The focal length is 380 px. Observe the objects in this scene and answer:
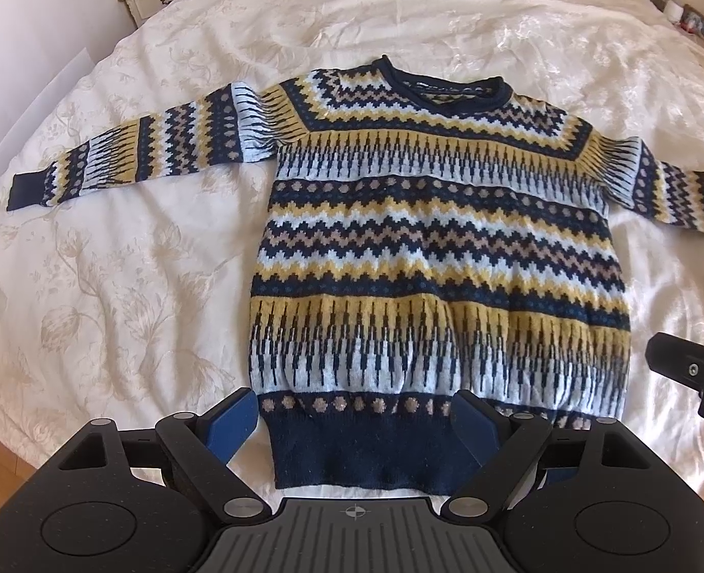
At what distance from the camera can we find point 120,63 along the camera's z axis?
0.528 metres

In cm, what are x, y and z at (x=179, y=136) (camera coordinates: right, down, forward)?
(-21.9, -19.3, 42.3)

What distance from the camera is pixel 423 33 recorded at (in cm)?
55.0

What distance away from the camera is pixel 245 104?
1.396 feet

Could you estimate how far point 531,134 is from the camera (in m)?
0.434

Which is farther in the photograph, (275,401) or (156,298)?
(156,298)

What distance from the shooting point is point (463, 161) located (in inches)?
16.10

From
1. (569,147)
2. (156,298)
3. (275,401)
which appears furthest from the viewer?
(569,147)

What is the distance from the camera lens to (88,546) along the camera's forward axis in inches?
1.57

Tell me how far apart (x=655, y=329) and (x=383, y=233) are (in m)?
0.312

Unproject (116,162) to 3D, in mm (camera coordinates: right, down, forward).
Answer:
(-304, -165, 405)

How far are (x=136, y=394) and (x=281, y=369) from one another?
0.143 m

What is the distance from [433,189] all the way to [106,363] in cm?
37.0

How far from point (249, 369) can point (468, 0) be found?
0.861 meters

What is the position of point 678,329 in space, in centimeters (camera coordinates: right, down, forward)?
(35.8, 4.1, 30.0)

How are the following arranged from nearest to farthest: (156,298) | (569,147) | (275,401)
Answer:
1. (275,401)
2. (156,298)
3. (569,147)

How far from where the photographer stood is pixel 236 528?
0.174 feet

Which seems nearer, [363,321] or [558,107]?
[363,321]

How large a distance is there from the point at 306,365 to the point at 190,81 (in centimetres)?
49.4

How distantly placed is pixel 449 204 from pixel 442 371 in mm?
168

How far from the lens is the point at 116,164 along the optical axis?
0.404 m

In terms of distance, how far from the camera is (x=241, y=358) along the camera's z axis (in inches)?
12.35

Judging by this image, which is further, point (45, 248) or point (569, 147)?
point (569, 147)
